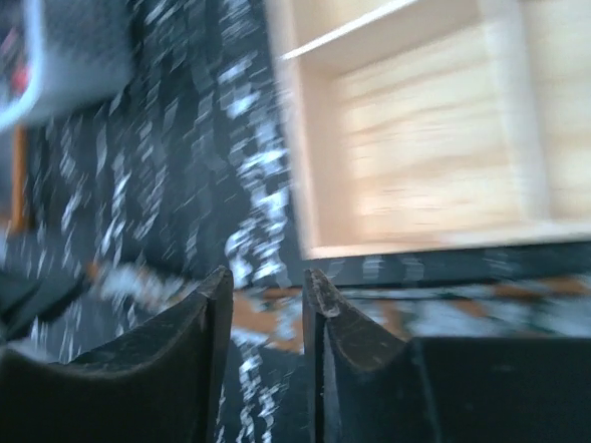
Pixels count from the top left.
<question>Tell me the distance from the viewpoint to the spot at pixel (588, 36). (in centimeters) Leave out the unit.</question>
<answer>19.0</answer>
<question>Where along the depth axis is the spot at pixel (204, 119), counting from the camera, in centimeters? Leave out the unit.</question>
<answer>36.4</answer>
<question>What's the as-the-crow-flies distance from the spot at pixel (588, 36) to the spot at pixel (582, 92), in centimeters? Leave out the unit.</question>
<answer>2.4</answer>
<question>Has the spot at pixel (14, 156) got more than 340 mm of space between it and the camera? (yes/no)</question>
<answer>yes</answer>
